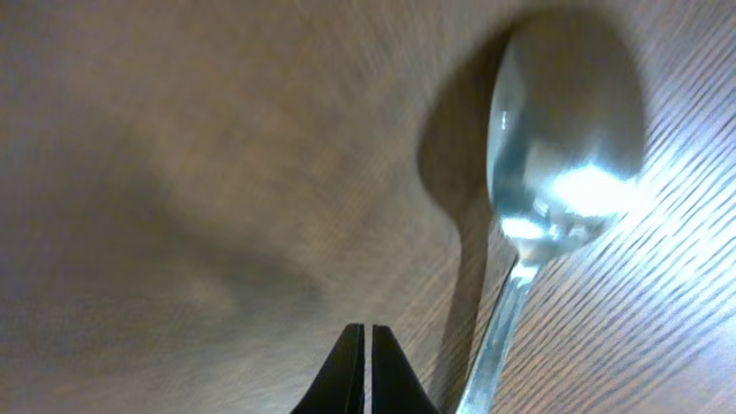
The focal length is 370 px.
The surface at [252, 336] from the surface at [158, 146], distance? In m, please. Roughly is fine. 0.06 metres
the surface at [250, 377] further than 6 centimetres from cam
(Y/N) Y
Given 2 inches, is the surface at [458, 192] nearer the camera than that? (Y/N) N
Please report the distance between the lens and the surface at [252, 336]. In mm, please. 114 millimetres
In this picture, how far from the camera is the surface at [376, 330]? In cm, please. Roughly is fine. 9 centimetres
